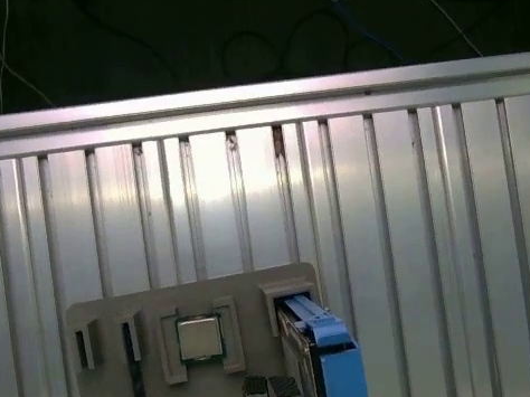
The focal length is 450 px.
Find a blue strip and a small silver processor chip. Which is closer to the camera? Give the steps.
Blue strip: pixel (314, 327), depth ≈ 22.3 cm
Small silver processor chip: pixel (199, 338), depth ≈ 35.2 cm
Depths: 22.3 < 35.2
Closer: blue strip
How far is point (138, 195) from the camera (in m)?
0.376
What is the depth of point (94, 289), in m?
0.371
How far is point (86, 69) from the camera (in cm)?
120.7
